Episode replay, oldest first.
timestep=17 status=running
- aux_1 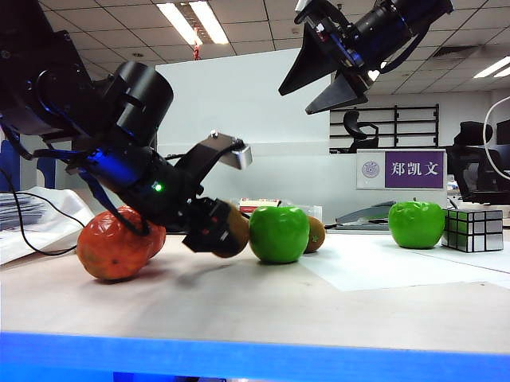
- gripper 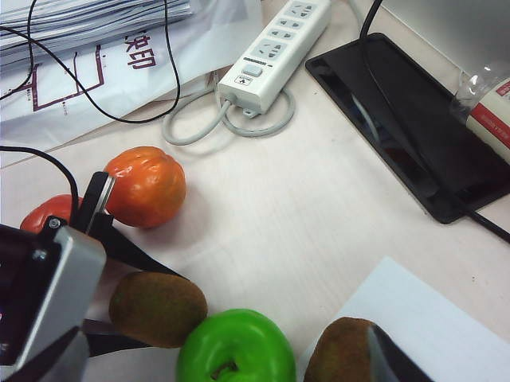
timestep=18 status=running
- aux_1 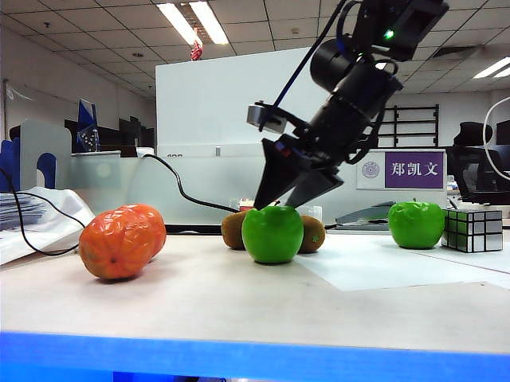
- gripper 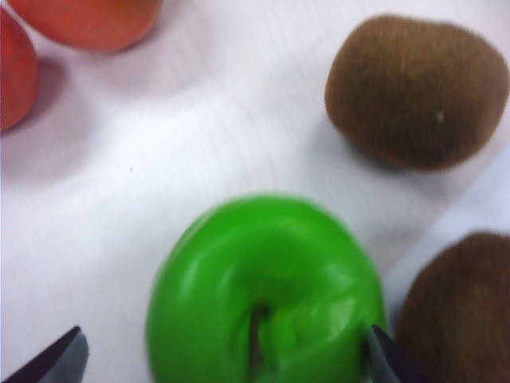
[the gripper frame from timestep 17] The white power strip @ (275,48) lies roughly 39.2 cm from the fingertips.
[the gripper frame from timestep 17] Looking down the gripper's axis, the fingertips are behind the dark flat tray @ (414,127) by 29.9 cm.
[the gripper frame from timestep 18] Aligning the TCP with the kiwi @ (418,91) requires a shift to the right.
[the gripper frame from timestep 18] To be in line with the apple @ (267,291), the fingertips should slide 1.1 cm right.
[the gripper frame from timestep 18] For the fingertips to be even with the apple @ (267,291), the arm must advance 1.3 cm.
